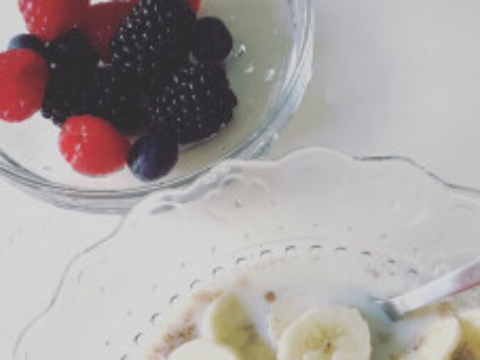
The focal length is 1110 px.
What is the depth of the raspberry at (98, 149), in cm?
35.3
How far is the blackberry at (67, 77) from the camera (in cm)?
35.6
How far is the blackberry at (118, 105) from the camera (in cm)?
35.5
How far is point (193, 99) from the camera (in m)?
0.35
